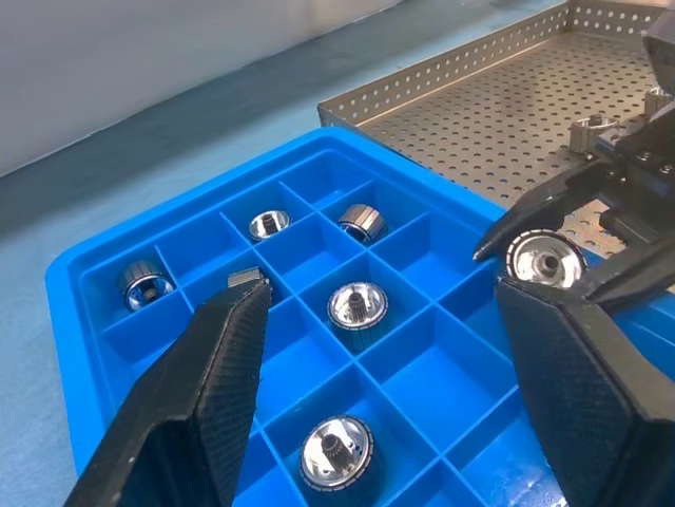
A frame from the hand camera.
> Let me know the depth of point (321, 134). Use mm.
329
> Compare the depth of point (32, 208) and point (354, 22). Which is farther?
point (354, 22)
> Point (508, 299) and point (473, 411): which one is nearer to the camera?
point (508, 299)
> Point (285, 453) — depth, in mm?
193
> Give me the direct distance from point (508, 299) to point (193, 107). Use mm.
561
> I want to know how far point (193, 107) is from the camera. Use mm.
560
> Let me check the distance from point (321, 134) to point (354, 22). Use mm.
510
